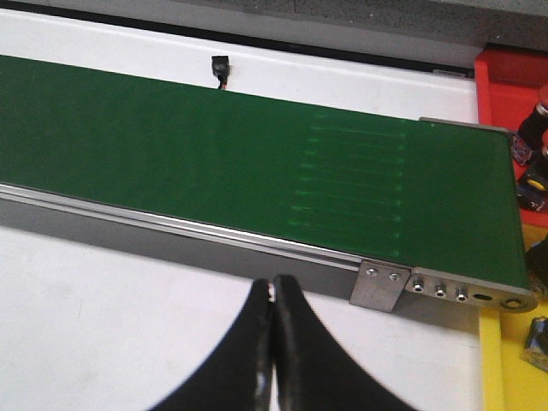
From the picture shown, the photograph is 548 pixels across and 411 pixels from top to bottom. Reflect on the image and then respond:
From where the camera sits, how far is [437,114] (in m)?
0.480

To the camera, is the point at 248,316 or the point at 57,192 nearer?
the point at 248,316

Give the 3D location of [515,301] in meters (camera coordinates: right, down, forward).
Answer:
(0.160, 0.070, 0.278)

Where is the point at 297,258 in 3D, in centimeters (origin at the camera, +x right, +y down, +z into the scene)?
(1.9, 4.5, 30.5)

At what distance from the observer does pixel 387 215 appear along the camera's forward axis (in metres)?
0.311

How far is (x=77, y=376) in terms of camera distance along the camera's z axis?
310 millimetres

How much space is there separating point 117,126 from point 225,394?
0.343 metres

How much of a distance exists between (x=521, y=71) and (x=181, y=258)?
0.434 m

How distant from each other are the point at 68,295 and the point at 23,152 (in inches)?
4.86

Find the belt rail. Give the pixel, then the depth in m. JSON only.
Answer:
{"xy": [172, 226], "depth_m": 0.317}

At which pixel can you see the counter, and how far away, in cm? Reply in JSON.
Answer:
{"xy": [128, 309], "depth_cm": 34.1}

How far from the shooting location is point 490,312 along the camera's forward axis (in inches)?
11.96

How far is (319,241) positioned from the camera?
0.298 m

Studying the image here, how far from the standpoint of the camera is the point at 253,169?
13.34 inches

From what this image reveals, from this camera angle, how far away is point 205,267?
0.358 metres

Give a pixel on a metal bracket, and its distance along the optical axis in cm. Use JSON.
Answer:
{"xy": [380, 284], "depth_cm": 30.3}

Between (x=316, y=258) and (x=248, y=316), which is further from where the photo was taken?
(x=316, y=258)

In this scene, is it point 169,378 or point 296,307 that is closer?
point 296,307

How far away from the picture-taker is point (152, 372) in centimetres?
31.1

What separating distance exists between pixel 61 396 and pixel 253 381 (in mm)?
298
